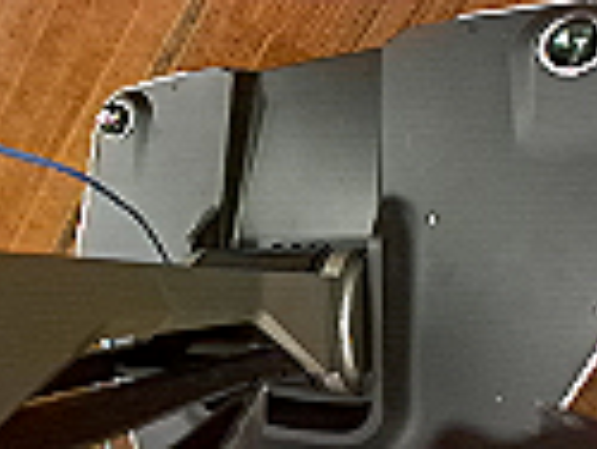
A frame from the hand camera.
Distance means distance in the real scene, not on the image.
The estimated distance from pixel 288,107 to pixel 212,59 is 16 in.
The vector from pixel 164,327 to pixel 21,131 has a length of 40 in.
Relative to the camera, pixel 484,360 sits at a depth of 14 in.
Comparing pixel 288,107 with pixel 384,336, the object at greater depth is pixel 288,107.
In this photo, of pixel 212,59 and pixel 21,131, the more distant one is pixel 21,131.
